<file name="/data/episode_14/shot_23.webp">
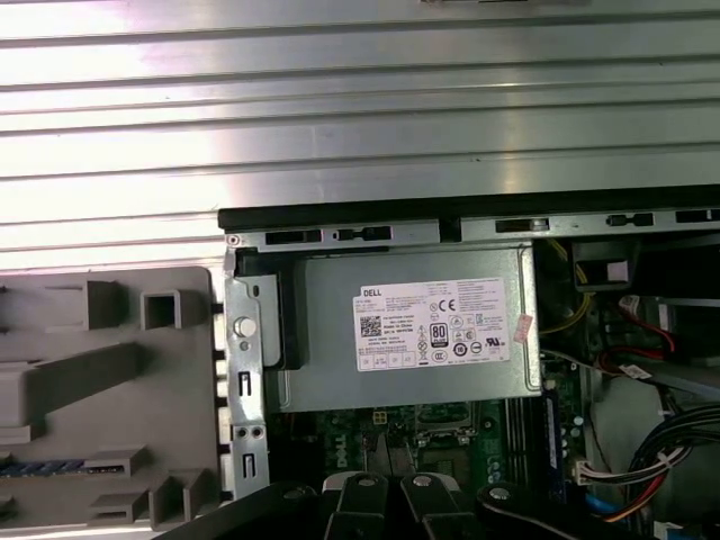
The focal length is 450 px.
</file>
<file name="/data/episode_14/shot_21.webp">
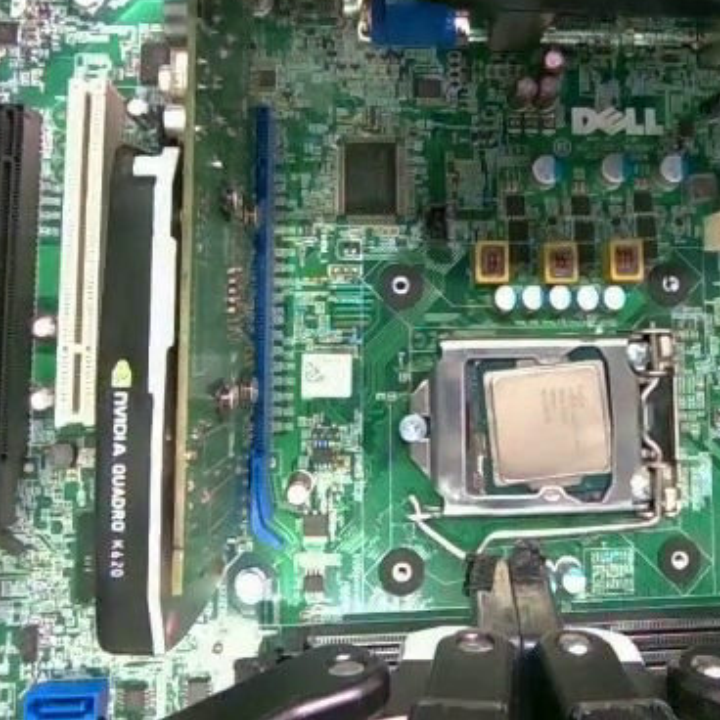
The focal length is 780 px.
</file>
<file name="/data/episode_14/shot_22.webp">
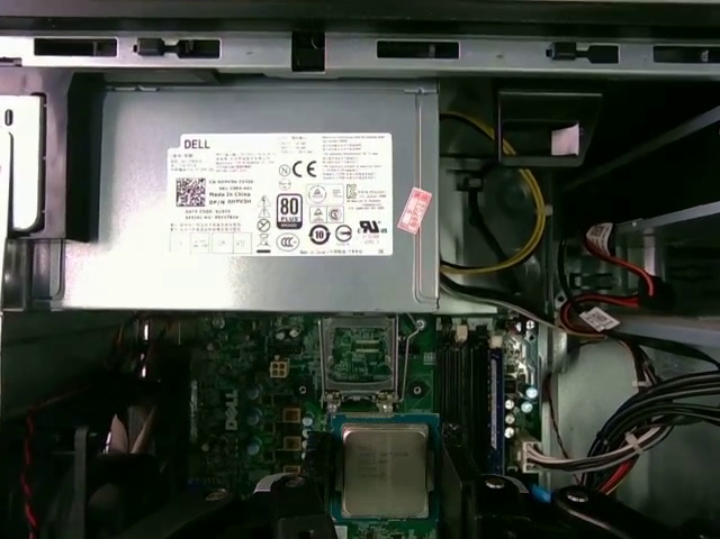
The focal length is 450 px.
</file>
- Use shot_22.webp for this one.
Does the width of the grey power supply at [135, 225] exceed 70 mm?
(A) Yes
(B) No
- (A) Yes
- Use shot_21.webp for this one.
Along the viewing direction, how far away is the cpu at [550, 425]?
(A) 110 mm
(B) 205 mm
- (B) 205 mm
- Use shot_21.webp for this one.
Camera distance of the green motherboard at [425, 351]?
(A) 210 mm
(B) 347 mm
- (A) 210 mm
